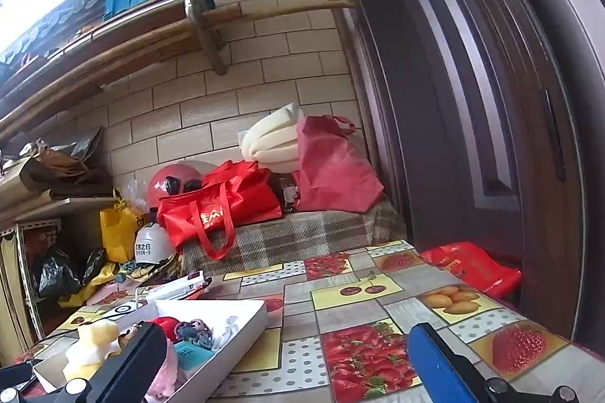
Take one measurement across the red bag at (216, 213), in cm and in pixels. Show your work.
Physical span ≈ 38.1 cm
Opposite edges: (170, 240), (268, 184)
Apparent span = √((268 − 170)² + (240 − 184)²) = 113 px
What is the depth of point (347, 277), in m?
0.605
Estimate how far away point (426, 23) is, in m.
0.685
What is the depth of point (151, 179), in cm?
107.8
